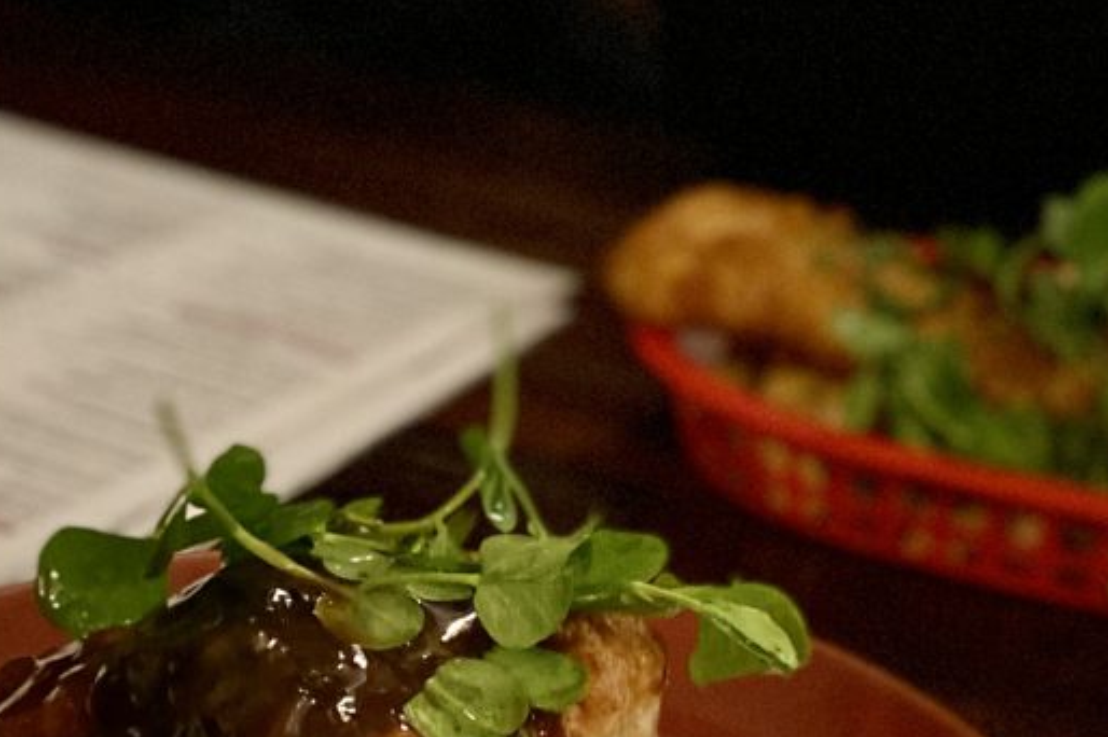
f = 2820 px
What is the distance between the camera and the spot at pixel (283, 304)?
A: 80.5 cm B: 28.0 cm C: 47.4 cm
A: 80.5 cm
how much deeper in the frame is the spot at pixel (951, 65) than the arugula garnish located at (432, 572)
A: 47.9 cm B: 98.4 cm C: 202.2 cm
A: 47.9 cm
Can you tell how far the spot at pixel (660, 479) is from the camera?
A: 48.9 cm B: 70.6 cm
B: 70.6 cm
Checking: how far is the fried food in basket located at (1096, 354) from the arugula garnish located at (432, 572)?
A: 26.9 cm B: 14.4 cm C: 4.2 cm D: 7.7 cm
A: 26.9 cm
Does the spot at pixel (1003, 95) appear closer to the camera than the fried food in basket in this picture?
A: Yes B: No
B: No
What's the length of the vector from the spot at pixel (283, 304) to the spot at pixel (951, 65)?
A: 26.8 cm B: 53.1 cm C: 6.8 cm D: 13.5 cm
A: 26.8 cm
